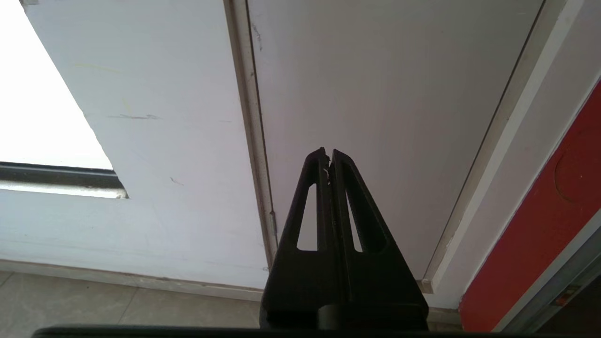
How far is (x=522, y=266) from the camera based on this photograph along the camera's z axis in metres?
0.700

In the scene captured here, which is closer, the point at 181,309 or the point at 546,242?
the point at 546,242

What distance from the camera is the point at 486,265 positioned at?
864 mm

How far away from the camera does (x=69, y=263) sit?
1.255m

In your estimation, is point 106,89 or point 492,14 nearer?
point 492,14

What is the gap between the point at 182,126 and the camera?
0.724 meters

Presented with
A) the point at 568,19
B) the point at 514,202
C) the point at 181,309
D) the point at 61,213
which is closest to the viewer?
the point at 568,19

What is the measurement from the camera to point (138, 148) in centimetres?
78.4

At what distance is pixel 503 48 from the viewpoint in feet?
1.805

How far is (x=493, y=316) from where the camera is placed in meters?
0.813

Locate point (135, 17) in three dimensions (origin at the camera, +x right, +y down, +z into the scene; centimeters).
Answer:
(-31.2, -29.5, 57.0)

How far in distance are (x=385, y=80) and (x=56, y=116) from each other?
0.881 meters

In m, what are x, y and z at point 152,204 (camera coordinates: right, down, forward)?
(-0.452, 0.095, 0.925)

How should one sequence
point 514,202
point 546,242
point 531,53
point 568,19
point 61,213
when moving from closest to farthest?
point 568,19 → point 531,53 → point 546,242 → point 514,202 → point 61,213

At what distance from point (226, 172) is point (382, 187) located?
412 mm

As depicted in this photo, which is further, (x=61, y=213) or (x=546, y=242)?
(x=61, y=213)

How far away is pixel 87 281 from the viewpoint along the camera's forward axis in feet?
4.254

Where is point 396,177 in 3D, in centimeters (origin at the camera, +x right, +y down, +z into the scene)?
(24.1, 1.1, 77.5)

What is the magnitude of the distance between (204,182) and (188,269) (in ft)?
1.591

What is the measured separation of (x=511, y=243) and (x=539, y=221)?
12.2cm

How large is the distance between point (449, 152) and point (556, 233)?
10.13 inches

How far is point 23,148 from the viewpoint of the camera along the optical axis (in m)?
0.946

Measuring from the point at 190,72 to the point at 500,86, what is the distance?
0.622 metres
